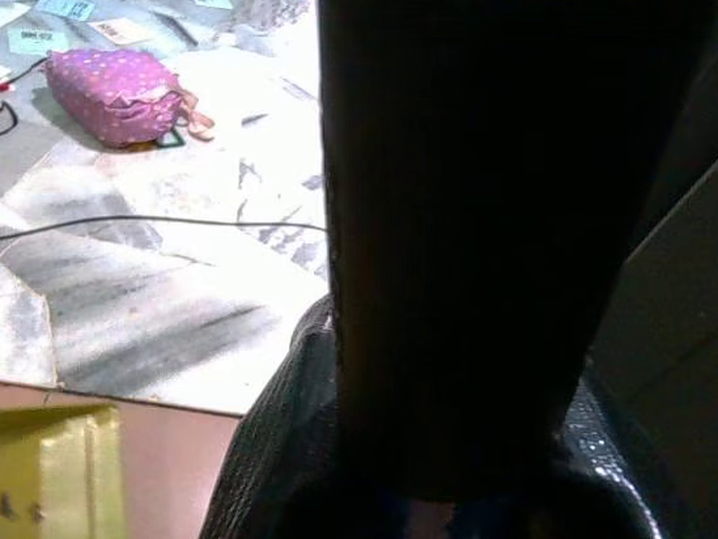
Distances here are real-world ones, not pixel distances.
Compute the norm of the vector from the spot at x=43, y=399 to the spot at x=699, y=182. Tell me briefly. 929 mm or so.
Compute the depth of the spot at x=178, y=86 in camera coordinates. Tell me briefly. Maybe 1294 mm.
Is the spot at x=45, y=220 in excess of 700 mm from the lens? Yes.
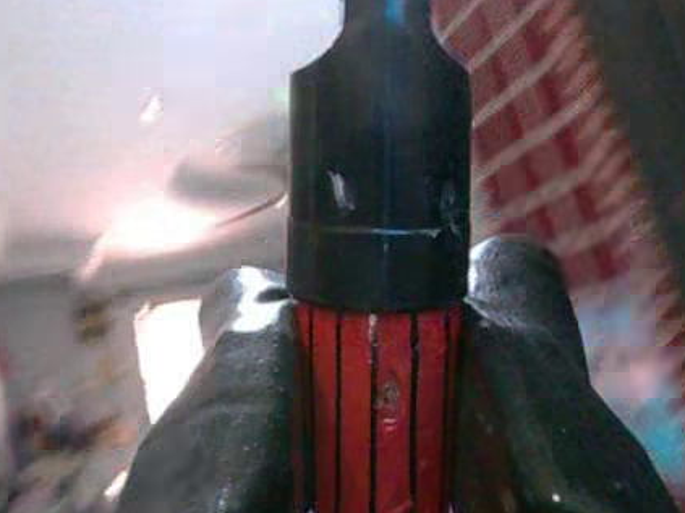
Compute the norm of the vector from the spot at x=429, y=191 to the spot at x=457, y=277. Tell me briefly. 11 mm or so.
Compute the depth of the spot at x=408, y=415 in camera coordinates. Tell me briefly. Maybe 78 mm.
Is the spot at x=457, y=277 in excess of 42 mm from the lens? Yes.
